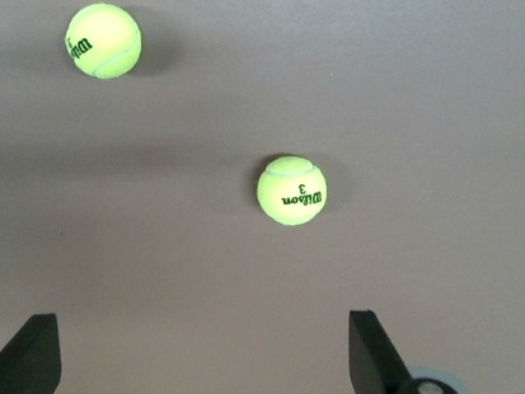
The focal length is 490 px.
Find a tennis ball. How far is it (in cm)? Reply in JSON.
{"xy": [102, 38], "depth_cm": 42.5}
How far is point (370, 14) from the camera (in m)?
0.48
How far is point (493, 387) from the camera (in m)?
0.59
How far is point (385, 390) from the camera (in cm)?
11.3
